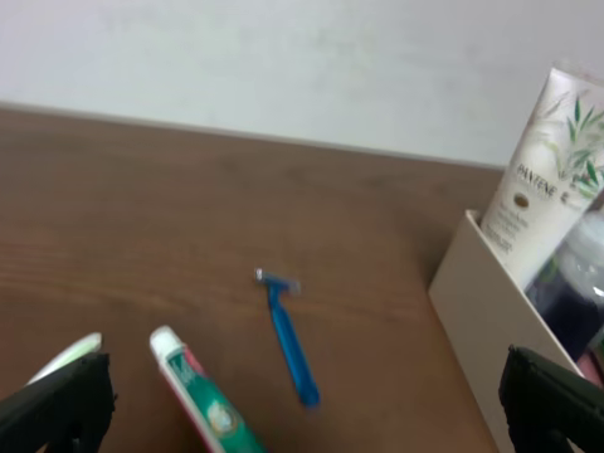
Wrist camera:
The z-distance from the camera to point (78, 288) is 319 mm.
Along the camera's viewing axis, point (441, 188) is 565 mm out.
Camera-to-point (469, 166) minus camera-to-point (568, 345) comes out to 361 mm.
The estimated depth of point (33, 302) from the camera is 300 mm.
